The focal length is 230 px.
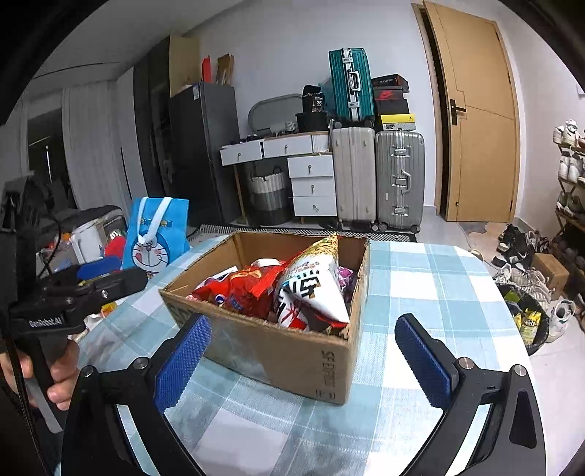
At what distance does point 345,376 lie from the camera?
14.2cm

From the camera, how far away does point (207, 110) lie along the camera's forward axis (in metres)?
1.686

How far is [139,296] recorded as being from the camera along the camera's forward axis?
374 mm

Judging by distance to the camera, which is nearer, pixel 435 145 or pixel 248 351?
pixel 248 351

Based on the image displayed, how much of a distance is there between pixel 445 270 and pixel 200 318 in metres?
0.386

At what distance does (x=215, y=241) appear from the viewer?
1.951ft

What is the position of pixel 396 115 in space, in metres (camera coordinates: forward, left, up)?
(1.364, -0.711, 1.051)

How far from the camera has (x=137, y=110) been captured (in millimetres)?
1923

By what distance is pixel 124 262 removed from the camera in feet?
1.768

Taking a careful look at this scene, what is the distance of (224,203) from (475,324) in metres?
2.197

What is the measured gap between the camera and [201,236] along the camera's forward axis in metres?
1.999

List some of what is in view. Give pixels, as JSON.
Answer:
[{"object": "black bin", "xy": [527, 319]}]

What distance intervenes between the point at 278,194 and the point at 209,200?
74.9cm

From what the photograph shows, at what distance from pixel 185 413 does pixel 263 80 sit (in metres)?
2.605

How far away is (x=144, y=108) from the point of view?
1905 millimetres

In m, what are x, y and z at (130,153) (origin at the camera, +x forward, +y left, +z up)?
(2.274, 2.479, 1.443)

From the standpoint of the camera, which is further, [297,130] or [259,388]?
[297,130]
